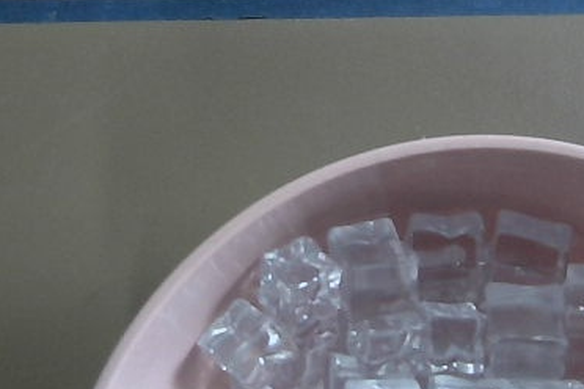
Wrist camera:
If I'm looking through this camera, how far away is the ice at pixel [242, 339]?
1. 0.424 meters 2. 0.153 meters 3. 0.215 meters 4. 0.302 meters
3. 0.215 meters
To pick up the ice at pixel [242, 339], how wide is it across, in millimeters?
19 millimeters
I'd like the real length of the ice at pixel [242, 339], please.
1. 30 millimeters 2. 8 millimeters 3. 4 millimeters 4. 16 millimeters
1. 30 millimeters
